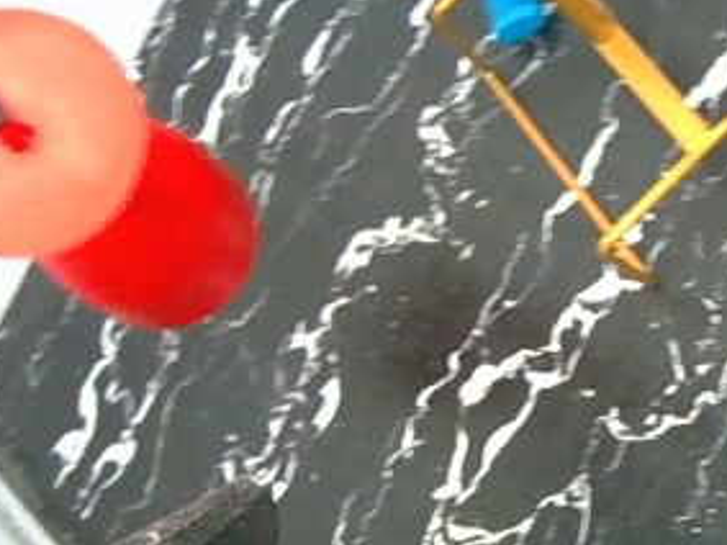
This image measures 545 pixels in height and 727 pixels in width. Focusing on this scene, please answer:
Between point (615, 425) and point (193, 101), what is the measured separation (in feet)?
1.152

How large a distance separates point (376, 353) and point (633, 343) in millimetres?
139

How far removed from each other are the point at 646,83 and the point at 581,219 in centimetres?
7.9

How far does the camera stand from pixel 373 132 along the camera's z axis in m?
0.579

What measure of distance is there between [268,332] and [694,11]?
26.4cm

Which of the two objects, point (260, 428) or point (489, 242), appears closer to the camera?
point (489, 242)

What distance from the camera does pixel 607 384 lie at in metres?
0.446

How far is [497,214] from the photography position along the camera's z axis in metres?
0.511

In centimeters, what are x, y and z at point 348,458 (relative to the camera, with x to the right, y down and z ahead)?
(-0.6, 8.7, 53.0)

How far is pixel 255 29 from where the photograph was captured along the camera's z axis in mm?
667

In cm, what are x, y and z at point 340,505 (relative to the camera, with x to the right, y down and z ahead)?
(-1.0, 10.8, 52.5)

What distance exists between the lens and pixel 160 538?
0.406 feet

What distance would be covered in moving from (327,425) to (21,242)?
21.1 centimetres

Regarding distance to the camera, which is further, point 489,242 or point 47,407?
point 47,407

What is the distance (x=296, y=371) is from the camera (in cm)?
56.9

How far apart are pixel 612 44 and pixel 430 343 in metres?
0.160

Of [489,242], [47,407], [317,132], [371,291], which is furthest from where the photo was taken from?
[47,407]

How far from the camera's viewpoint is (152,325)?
478 mm

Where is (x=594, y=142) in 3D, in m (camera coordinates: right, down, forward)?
(0.101, -0.057, 0.485)

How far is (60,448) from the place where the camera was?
0.680 meters

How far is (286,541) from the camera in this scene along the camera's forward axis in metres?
0.541

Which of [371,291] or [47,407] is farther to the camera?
[47,407]

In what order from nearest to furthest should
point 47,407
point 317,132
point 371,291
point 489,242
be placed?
point 489,242 → point 371,291 → point 317,132 → point 47,407
